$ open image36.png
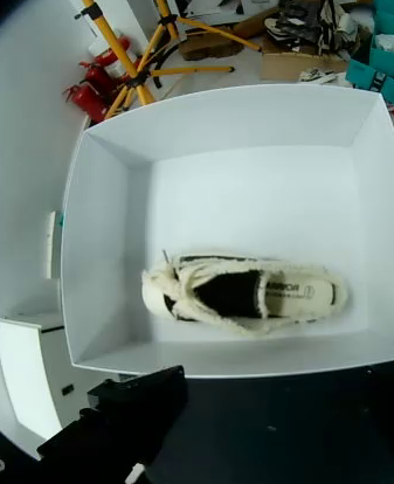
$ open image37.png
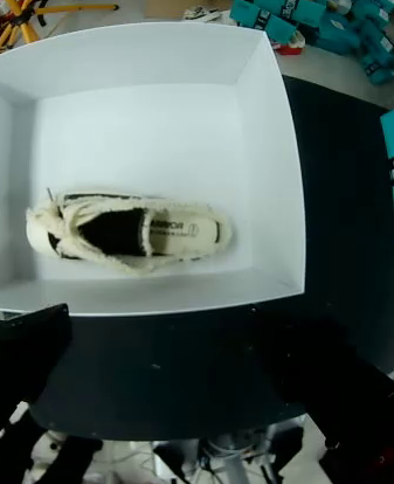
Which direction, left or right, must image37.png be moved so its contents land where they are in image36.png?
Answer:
right
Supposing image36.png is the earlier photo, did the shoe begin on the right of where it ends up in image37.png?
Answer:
yes
